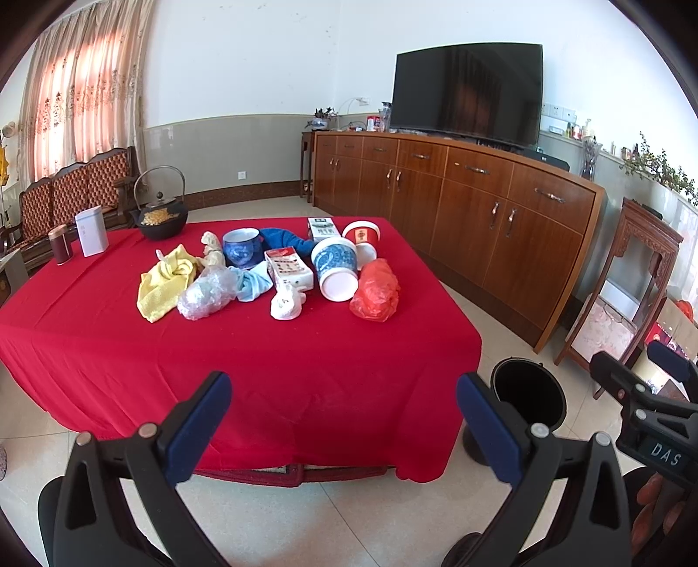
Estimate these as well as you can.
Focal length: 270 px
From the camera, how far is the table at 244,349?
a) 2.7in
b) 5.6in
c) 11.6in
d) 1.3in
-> c) 11.6in
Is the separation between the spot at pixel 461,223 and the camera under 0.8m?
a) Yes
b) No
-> b) No
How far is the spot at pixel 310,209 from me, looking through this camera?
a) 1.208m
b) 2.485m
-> b) 2.485m
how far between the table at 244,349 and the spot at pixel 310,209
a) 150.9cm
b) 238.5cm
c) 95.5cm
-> b) 238.5cm
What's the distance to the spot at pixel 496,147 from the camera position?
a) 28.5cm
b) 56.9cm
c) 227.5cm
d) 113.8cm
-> d) 113.8cm
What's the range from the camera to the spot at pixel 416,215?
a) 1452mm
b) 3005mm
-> a) 1452mm
